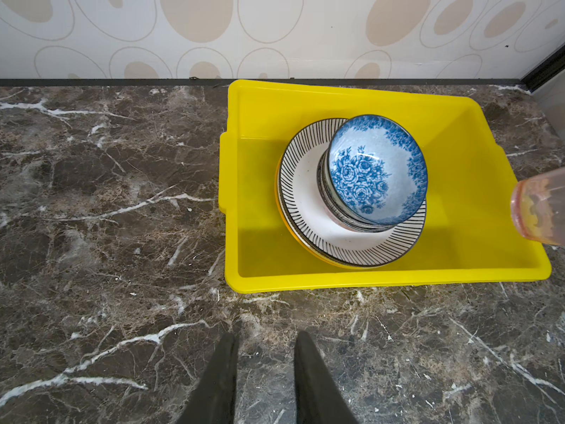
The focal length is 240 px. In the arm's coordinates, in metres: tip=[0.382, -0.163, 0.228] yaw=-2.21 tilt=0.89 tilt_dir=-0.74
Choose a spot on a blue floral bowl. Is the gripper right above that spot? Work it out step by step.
Blue floral bowl: pixel (374, 168)
Going straight down, the gripper lands at: (241, 333)
Error right in the picture: about 0.161 m
Error up in the picture: about 0.177 m
Picture right, in the arm's axes = (cos(yaw), sin(yaw)) = (cos(-2.21), sin(-2.21)) = (-0.597, -0.803)
Picture up, in the arm's axes = (-sin(yaw), cos(yaw)) = (0.803, -0.597)
Move = error right * picture right + error up * picture up = 0.161 * (-0.597, -0.803) + 0.177 * (0.803, -0.597) = (0.046, -0.235) m
Target = tip + move = (0.382, -0.163) + (0.046, -0.235) = (0.428, -0.398) m
Distance to move = sqrt(0.046^2 + (-0.235)^2) = 0.239 m
Lined up (within 0.02 m)? 0.239 >= 0.02, so no
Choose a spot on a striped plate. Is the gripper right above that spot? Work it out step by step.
Striped plate: pixel (307, 205)
Going straight down, the gripper lands at: (241, 333)
Error right in the picture: about 0.084 m
Error up in the picture: about 0.146 m
Picture right, in the arm's axes = (cos(yaw), sin(yaw)) = (cos(-2.21), sin(-2.21)) = (-0.597, -0.803)
Picture up, in the arm's axes = (-sin(yaw), cos(yaw)) = (0.803, -0.597)
Move = error right * picture right + error up * picture up = 0.084 * (-0.597, -0.803) + 0.146 * (0.803, -0.597) = (0.067, -0.155) m
Target = tip + move = (0.382, -0.163) + (0.067, -0.155) = (0.449, -0.318) m
Distance to move = sqrt(0.067^2 + (-0.155)^2) = 0.169 m
Lined up (within 0.02 m)? 0.169 >= 0.02, so no
